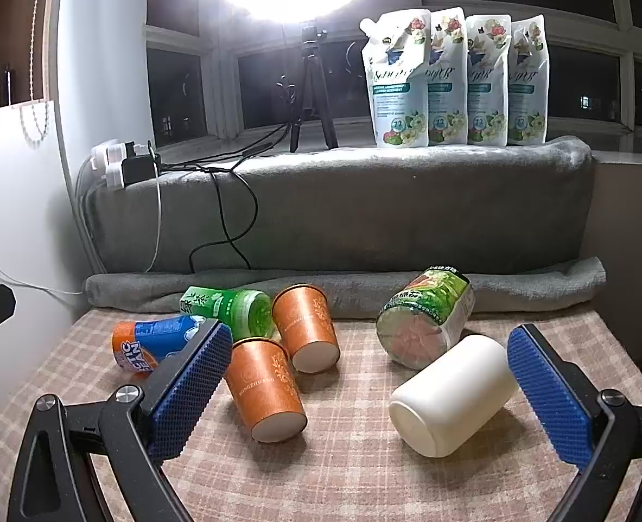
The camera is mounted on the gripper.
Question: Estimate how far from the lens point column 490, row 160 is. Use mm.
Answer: About 352 mm.

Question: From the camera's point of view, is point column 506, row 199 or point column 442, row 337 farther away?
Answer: Point column 506, row 199.

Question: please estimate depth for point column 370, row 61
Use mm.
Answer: About 459 mm.

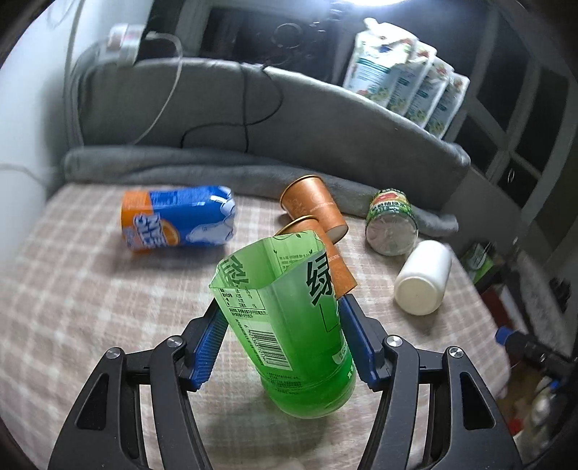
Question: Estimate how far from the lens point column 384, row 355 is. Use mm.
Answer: About 71 mm.

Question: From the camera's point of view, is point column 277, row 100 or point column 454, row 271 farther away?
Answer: Point column 454, row 271.

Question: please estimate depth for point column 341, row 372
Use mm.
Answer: About 108 mm.

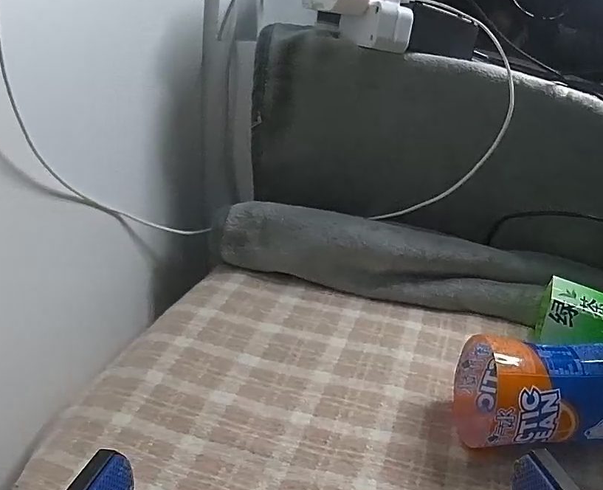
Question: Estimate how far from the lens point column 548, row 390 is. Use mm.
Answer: About 203 mm.

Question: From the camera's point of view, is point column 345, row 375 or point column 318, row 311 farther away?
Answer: Point column 318, row 311.

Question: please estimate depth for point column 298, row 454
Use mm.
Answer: About 225 mm.

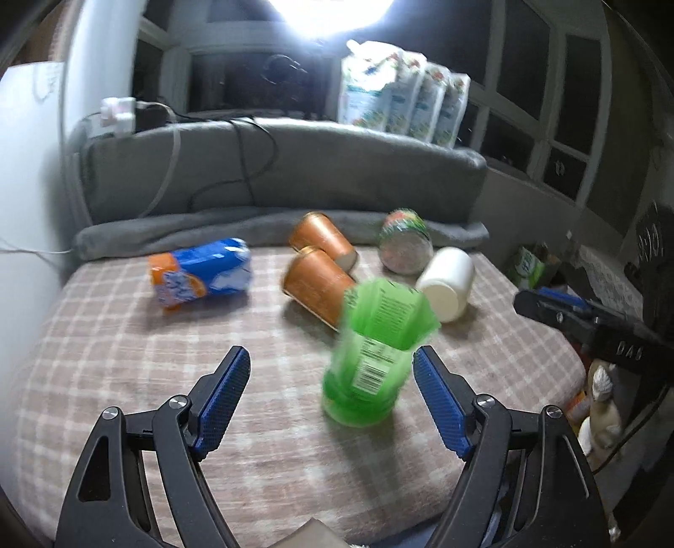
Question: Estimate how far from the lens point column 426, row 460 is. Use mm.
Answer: About 174 mm.

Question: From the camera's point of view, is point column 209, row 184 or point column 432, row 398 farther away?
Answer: Point column 209, row 184.

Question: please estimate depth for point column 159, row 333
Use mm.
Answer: About 237 mm.

